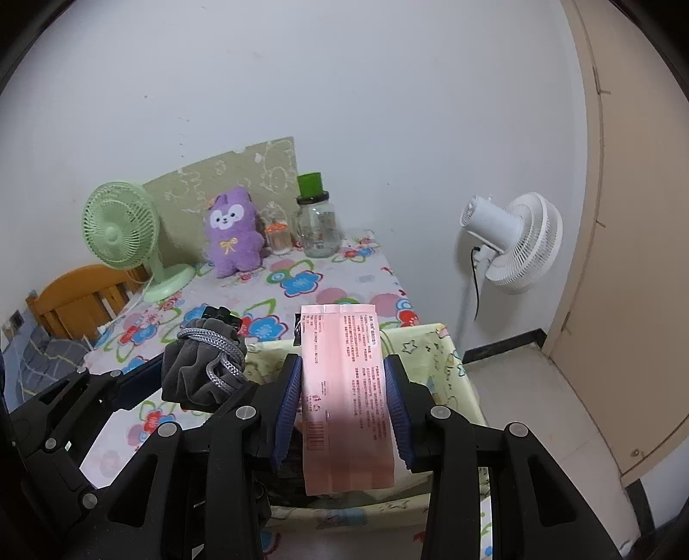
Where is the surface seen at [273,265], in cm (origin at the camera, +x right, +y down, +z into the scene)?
(-16.2, -6.9, 60.2)

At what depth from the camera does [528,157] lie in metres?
0.62

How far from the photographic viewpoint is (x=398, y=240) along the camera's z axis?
29.72 inches

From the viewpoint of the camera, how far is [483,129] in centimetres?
58.0

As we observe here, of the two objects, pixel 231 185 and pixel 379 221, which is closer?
pixel 231 185

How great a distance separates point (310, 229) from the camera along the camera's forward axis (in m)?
0.56

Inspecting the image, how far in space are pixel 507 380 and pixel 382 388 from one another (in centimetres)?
122.0

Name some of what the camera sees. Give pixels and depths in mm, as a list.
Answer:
- pink packet [347, 396]: 112 mm

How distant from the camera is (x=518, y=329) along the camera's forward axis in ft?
3.43

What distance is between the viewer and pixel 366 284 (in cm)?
48.3

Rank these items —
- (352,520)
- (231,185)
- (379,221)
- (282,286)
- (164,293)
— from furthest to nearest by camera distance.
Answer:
(379,221)
(231,185)
(164,293)
(282,286)
(352,520)

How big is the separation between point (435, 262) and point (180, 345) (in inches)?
31.16

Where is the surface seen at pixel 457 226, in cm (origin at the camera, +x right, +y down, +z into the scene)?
(35.5, -21.1, 74.6)

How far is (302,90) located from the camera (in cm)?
50.6

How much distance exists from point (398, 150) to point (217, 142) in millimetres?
476

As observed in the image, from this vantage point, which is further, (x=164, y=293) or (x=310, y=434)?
(x=164, y=293)

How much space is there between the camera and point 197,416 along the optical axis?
0.28 m

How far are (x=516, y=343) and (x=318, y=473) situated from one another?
135.1cm
